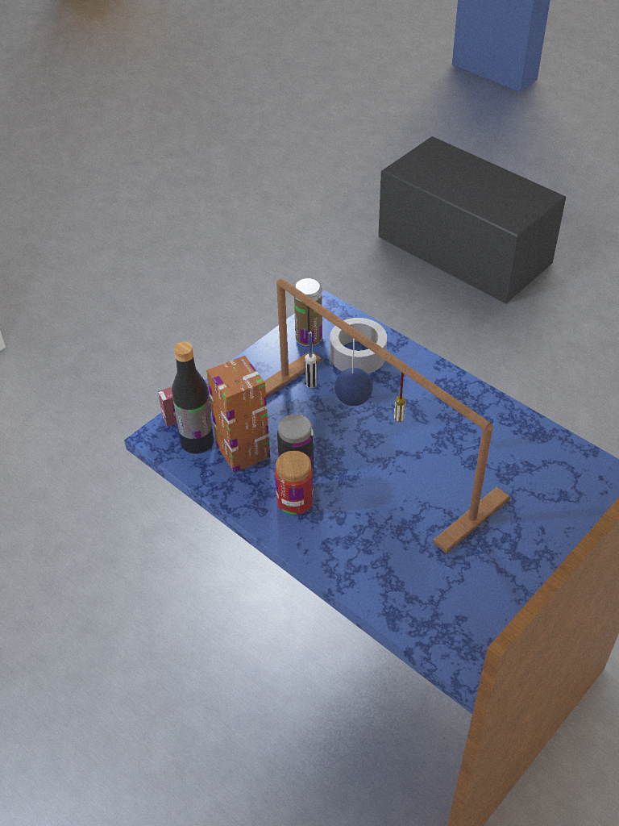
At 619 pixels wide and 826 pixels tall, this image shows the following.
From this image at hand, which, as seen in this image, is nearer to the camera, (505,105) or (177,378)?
(177,378)

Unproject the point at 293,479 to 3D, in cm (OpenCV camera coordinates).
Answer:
(-2.5, 10.7, 162.0)

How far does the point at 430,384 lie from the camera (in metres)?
1.554

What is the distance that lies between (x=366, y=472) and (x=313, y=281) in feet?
1.275

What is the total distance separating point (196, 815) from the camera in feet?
6.528

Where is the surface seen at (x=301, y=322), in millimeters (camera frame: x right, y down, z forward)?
(-15, -173, 1920)

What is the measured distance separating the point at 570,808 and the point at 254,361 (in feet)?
3.539

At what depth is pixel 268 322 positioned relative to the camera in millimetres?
2963

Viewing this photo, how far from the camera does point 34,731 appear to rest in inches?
83.23

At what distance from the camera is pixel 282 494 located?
1655mm

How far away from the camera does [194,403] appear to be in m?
1.694

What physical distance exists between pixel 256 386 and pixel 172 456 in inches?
9.75

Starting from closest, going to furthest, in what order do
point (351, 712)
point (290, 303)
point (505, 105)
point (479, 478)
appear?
point (479, 478)
point (351, 712)
point (290, 303)
point (505, 105)

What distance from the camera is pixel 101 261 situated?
3167 mm

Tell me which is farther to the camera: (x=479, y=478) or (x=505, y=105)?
(x=505, y=105)

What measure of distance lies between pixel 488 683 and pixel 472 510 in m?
0.348

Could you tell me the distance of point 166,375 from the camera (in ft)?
9.254
